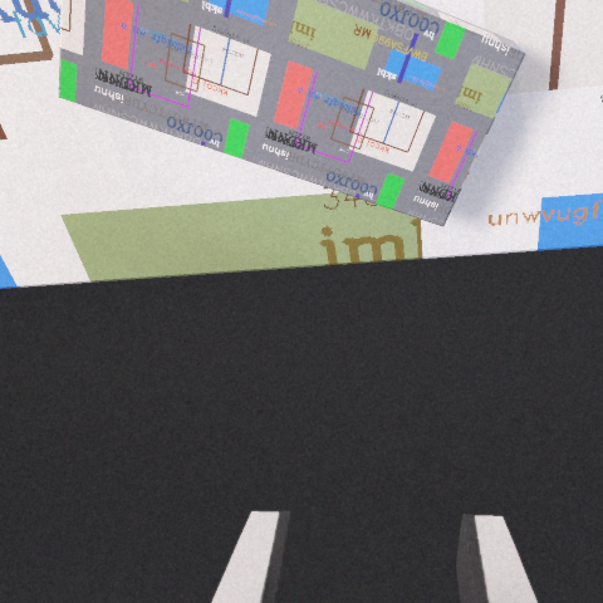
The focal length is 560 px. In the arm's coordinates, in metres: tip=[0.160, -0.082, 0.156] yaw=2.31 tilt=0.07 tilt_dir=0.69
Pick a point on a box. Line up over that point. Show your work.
Box: pixel (302, 87)
Going straight down, the gripper lands at: (382, 220)
Offset right in the image ≈ -0.026 m
Offset up in the image ≈ 0.058 m
Image right, in the arm's axes = (cos(yaw), sin(yaw)) = (cos(2.31), sin(2.31)) = (-0.674, 0.739)
Image up, in the arm's axes = (-sin(yaw), cos(yaw)) = (-0.739, -0.674)
Move = offset right · image right + offset up · image up = -0.026 · (-0.674, 0.739) + 0.058 · (-0.739, -0.674) = (-0.025, -0.058) m
Goal = tip + move = (0.160, -0.082) + (-0.025, -0.058) = (0.135, -0.140) m
Length of the move = √((-0.025)² + (-0.058)²) = 0.063 m
Already lined up (within 0.02 m)? 0.063 ≥ 0.02, so no
